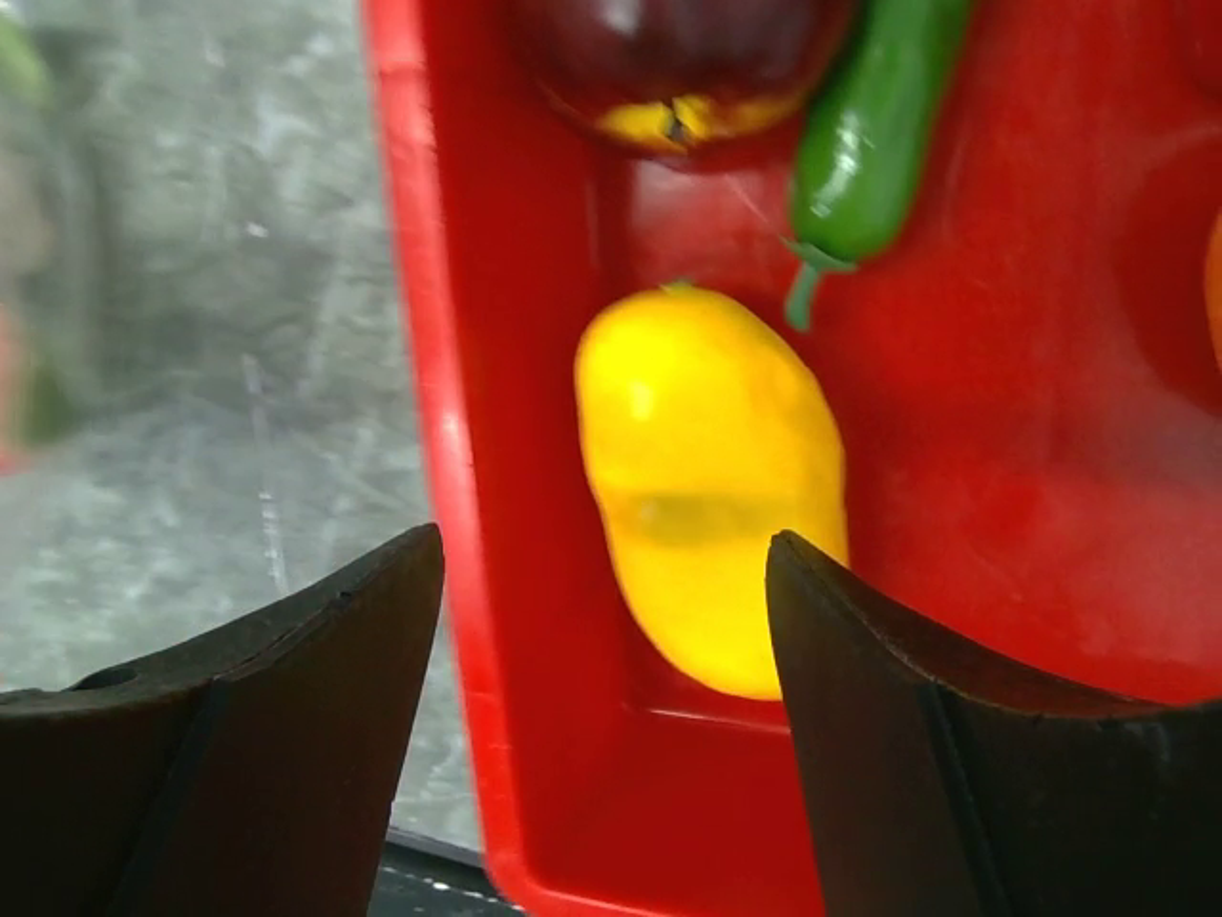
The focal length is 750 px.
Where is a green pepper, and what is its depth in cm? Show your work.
Position in the image: (863, 151)
Edges: (803, 139), (921, 176)
Apparent size = sqrt((921 - 803)^2 + (176 - 139)^2) = 124 px
True size: about 2.9 cm
Depth = focal length * true size / apparent size = 750 * 2.9 / 124 = 17.5 cm
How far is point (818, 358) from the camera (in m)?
0.215
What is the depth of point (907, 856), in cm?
7.3
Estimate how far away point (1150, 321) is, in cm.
18.8
